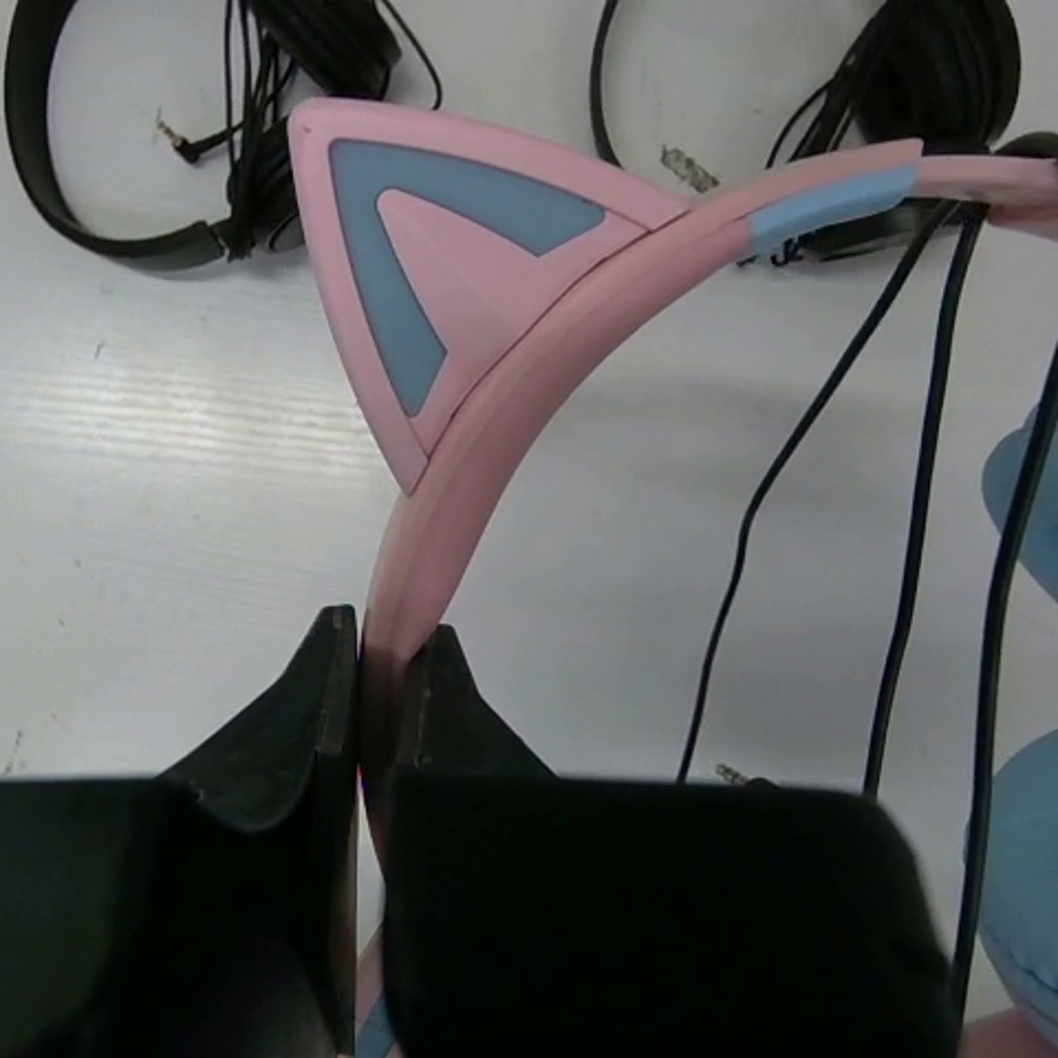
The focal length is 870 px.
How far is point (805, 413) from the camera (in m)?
0.392
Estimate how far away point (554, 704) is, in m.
0.404
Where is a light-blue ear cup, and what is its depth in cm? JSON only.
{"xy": [1056, 898], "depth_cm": 15.6}
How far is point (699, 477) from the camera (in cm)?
39.6
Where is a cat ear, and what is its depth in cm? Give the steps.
Location: (450, 225)
Endpoints: (302, 105), (528, 328)
Apparent span = sqrt((528 - 302)^2 + (328 - 105)^2) = 317 px
Real span ≈ 4.2 cm
Distance from the camera = focal length * real span / apparent span = 870 * 4.2 / 317 = 11.5 cm
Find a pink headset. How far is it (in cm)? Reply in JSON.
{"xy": [488, 258], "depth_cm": 11.6}
